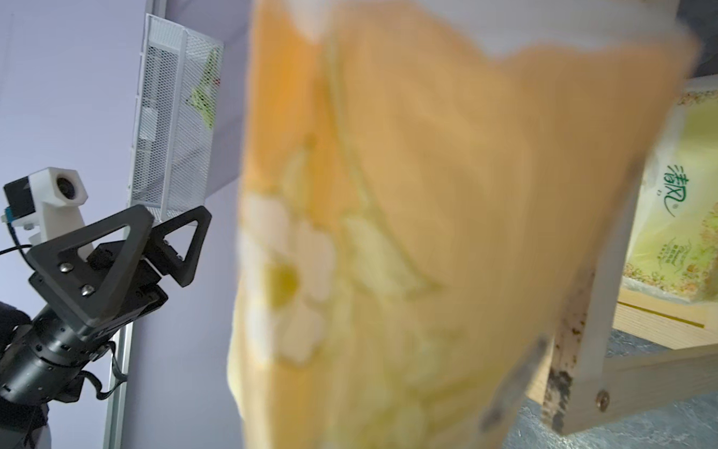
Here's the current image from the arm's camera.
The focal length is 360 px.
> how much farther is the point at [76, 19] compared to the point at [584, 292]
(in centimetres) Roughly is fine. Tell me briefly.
Around 46 cm, I think.
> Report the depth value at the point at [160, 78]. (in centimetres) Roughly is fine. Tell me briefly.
Around 54 cm.
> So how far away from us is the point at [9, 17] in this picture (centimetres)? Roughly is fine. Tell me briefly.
Somewhere near 54 cm.
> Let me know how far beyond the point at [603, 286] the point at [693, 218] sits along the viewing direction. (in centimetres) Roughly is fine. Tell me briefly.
Looks like 10 cm.
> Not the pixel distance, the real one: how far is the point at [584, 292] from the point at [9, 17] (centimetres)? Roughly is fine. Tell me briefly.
Just about 79 cm.
